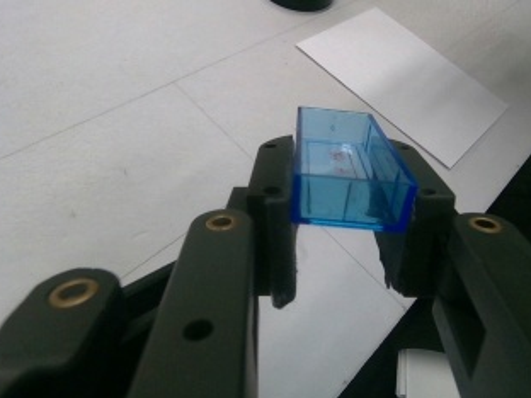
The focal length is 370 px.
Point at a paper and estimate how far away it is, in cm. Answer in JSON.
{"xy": [397, 72], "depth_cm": 29.3}
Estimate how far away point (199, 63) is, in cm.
25.3
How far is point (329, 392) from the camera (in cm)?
16.8
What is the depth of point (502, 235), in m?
0.076
